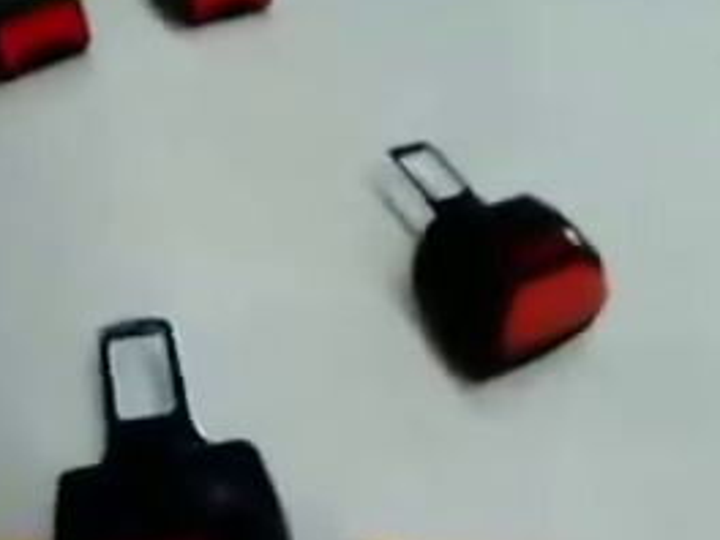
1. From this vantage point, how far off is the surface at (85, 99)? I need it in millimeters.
219mm
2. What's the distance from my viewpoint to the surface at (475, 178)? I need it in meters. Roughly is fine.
0.22m
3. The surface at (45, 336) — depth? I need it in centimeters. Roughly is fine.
15cm
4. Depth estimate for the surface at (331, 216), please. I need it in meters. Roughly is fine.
0.20m
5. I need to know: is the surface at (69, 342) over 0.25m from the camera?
No
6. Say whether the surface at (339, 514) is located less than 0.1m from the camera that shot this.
No
